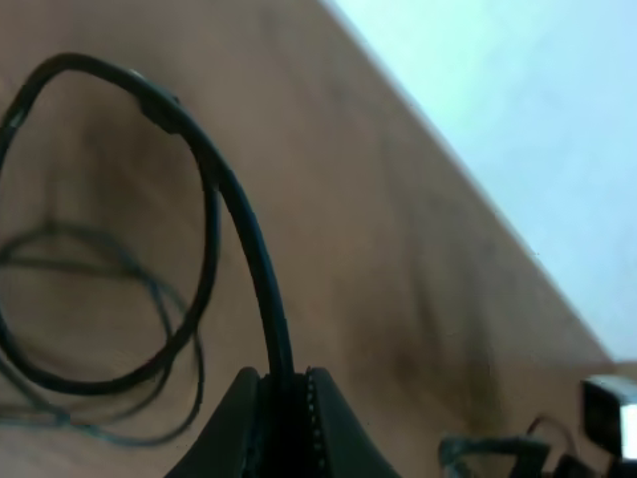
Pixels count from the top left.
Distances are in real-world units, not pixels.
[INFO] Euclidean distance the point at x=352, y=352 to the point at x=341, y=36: 37.2 cm.
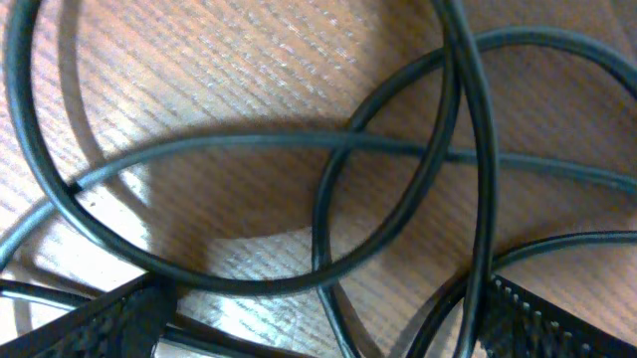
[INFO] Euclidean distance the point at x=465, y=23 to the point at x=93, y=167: 10.6 cm.
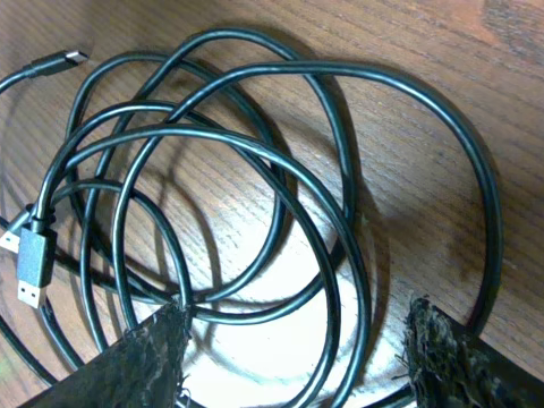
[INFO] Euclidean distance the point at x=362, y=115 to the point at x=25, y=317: 21.8 cm.
